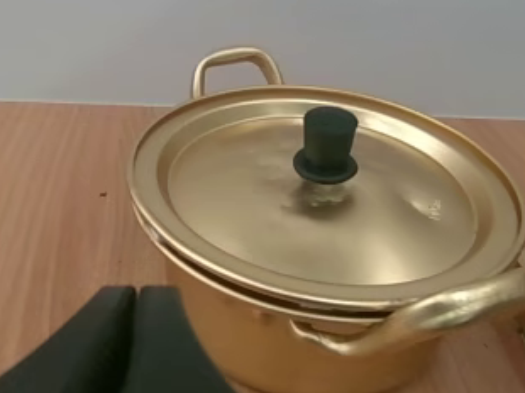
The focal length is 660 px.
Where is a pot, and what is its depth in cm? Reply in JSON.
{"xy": [331, 227], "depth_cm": 25.8}
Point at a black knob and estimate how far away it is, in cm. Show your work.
Position in the image: (324, 161)
Endpoints: (325, 107), (325, 183)
Size in pixels = 183 - 107 = 76 px
Physical size ≈ 3.2 cm
Distance from the camera = focal length · physical size / size in pixels = 660 · 3.2 / 76 = 27.8 cm
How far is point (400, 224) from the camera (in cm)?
26.2
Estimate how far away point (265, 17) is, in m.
0.46
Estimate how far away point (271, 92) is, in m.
0.36
